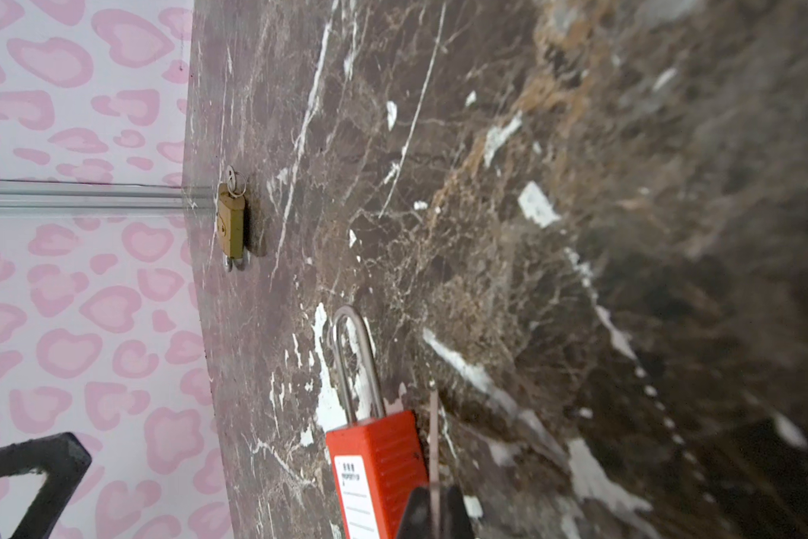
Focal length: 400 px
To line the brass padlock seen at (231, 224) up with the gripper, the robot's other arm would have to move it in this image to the right.
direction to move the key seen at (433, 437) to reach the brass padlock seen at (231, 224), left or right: left
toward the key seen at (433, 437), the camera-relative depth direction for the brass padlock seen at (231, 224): closer
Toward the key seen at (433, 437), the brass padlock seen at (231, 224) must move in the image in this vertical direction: down.
